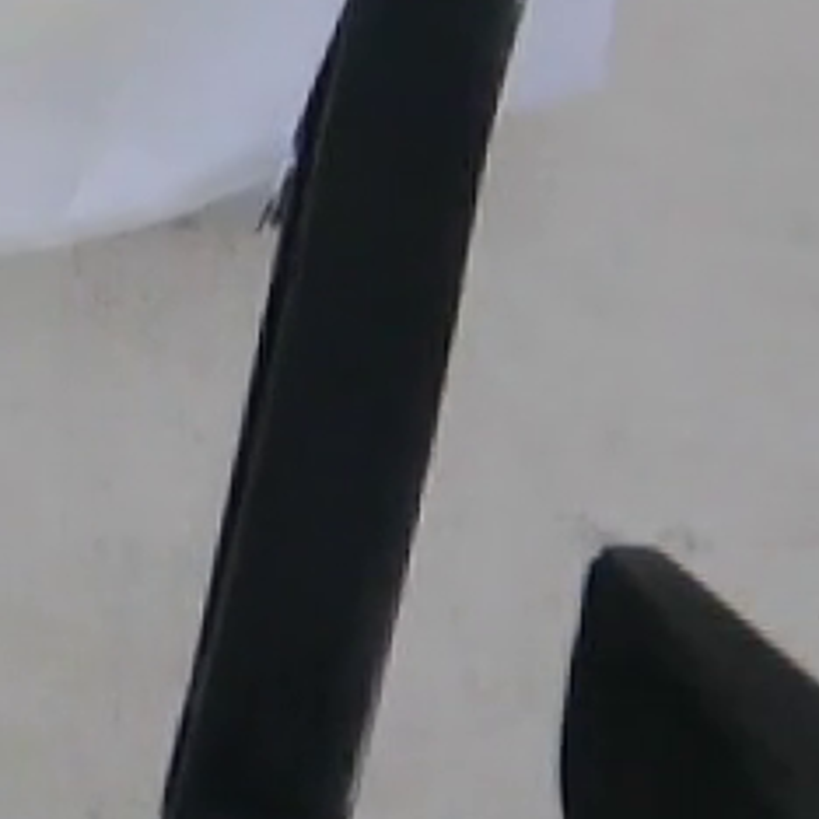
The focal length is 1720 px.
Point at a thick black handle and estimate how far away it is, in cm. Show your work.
Position in the image: (362, 316)
Edge pixels: (252, 390), (430, 427)
Span in the image = √((430 − 252)² + (427 − 390)²) = 182 px
Physical span ≈ 1.8 cm
Depth = focal length × physical span / span in the image = 1720 × 1.8 / 182 = 17.0 cm
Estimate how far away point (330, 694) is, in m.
0.165
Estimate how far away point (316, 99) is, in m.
0.184
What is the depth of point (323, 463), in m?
0.169
